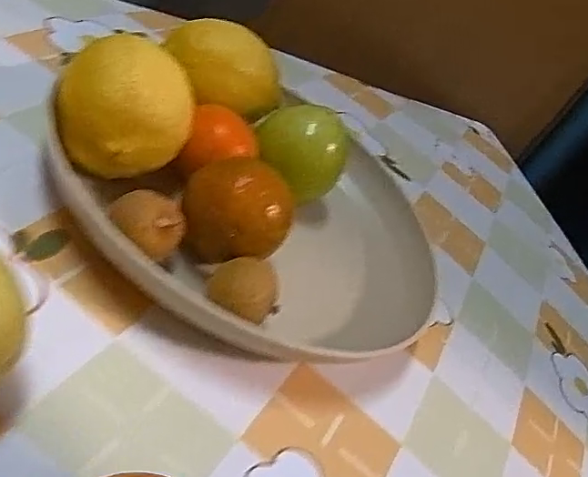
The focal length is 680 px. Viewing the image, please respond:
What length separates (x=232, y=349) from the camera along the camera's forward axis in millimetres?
257

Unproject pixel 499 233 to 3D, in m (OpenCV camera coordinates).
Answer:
(0.153, -0.008, 0.491)

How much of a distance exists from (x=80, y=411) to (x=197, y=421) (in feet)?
0.14

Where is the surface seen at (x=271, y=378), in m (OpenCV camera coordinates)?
(-0.008, 0.053, 0.258)

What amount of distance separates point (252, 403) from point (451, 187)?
304 mm

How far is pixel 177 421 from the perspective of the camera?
21.9cm

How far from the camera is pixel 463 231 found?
0.45m

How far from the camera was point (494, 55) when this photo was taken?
67.2 centimetres

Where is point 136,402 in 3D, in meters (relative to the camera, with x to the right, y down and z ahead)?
(-0.051, 0.054, 0.215)

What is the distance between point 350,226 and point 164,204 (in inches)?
5.53

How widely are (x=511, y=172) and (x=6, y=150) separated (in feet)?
1.57

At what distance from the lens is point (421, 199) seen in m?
0.45

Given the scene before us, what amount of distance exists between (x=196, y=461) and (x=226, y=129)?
14.6cm

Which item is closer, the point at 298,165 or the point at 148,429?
the point at 148,429

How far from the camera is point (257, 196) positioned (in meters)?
0.26

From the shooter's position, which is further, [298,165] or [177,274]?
[298,165]

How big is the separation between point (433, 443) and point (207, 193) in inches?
5.69

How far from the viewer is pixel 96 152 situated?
9.98 inches

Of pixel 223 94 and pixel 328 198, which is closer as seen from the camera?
pixel 223 94

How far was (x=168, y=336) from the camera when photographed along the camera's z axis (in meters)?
0.24

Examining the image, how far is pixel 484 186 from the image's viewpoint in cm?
54.6

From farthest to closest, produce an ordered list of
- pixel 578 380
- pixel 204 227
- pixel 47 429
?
1. pixel 578 380
2. pixel 204 227
3. pixel 47 429

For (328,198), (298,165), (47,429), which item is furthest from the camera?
(328,198)
